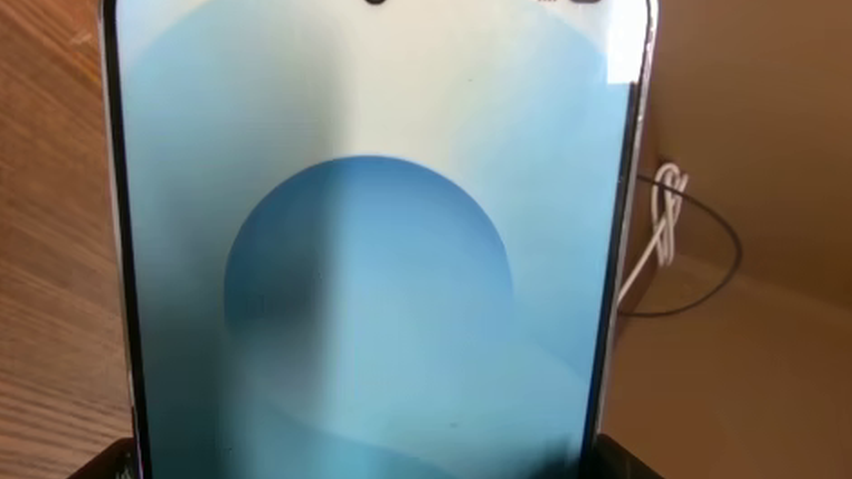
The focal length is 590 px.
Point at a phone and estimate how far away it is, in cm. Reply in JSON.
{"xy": [375, 96], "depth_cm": 7.6}
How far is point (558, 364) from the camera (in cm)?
8.5
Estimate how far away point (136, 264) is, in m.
0.08
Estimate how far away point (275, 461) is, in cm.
8.8
